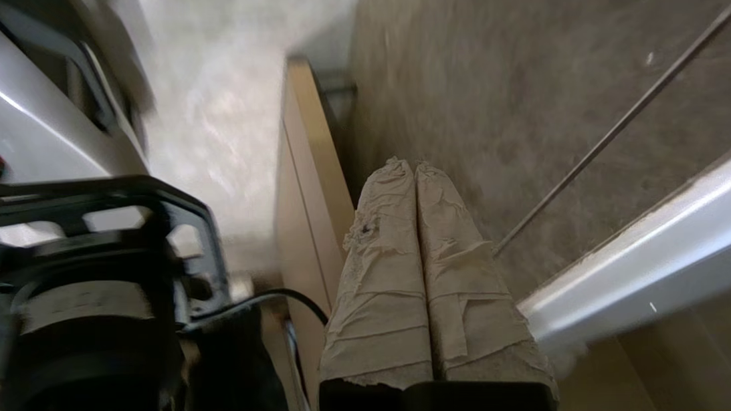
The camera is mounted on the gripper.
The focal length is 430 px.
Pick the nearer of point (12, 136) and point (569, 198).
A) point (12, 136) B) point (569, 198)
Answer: B)
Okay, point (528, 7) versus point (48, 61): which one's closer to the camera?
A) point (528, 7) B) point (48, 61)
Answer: A)
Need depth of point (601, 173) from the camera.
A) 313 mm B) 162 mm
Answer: A)
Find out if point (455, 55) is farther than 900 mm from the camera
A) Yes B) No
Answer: B)
